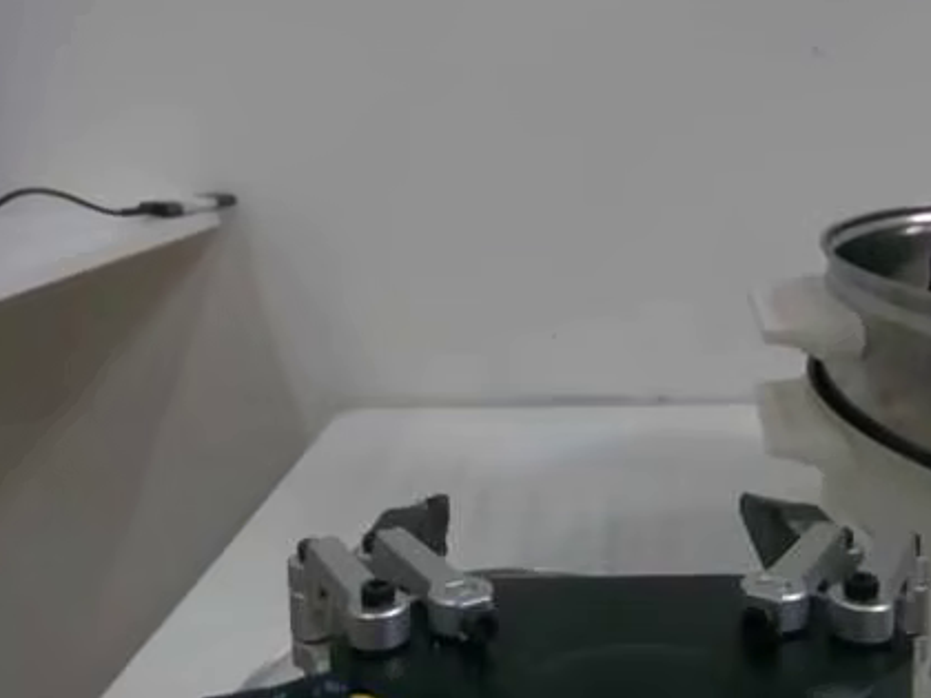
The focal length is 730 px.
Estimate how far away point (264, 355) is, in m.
0.736
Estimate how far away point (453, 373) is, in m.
0.726
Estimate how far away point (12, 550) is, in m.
0.831
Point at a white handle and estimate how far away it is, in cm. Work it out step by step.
Pixel: (805, 320)
Edge pixels: (756, 316), (858, 316)
Size in pixels = 858 - 756 = 102 px
Actual size: about 4.7 cm
Depth = focal length * actual size / size in pixels = 730 * 4.7 / 102 = 33.6 cm
